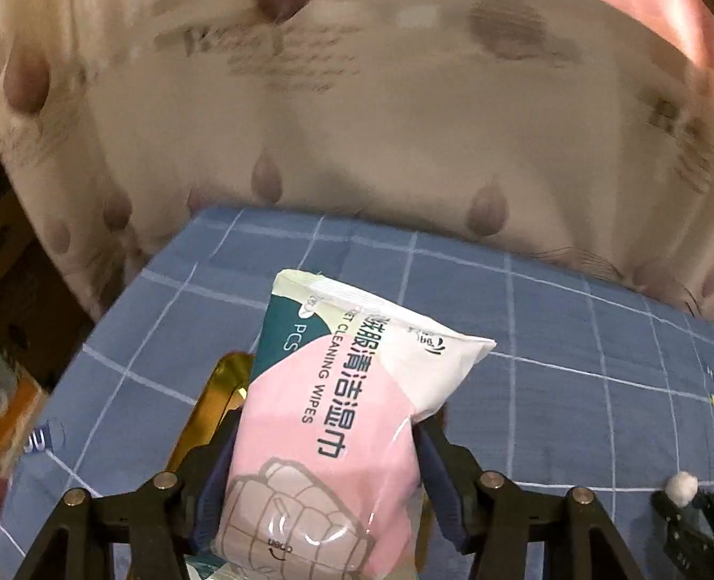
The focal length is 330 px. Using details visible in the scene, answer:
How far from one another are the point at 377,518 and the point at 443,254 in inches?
13.87

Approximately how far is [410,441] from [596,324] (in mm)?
368

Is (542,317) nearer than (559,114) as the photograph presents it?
No

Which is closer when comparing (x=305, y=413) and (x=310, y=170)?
(x=305, y=413)

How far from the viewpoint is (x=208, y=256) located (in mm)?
391

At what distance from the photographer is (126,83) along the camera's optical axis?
29.1cm

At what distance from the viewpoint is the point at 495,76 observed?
9.98 inches

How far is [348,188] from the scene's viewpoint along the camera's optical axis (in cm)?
40.0

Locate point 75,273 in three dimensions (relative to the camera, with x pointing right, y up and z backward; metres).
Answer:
(-0.530, 0.049, -0.454)

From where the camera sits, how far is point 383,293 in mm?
352

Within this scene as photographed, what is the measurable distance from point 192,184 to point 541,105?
0.48 meters

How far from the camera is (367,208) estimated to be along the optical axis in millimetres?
417

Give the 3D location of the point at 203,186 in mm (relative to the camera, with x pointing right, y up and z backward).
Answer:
(-229, 163, -445)

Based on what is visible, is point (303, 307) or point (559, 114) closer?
point (303, 307)

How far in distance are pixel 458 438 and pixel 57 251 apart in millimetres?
663

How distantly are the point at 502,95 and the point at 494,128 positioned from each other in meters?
0.04

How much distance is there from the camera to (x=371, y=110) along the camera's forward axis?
1.029ft

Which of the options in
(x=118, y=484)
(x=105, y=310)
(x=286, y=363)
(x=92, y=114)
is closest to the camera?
(x=286, y=363)

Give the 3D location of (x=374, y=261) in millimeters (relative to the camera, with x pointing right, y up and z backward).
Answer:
(20, 34, -384)

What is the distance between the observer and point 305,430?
9.2 centimetres

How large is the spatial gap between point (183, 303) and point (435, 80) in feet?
1.19

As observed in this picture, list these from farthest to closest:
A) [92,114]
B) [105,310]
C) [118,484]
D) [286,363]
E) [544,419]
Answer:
[105,310] → [92,114] → [544,419] → [118,484] → [286,363]

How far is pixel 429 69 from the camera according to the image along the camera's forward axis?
0.869 ft
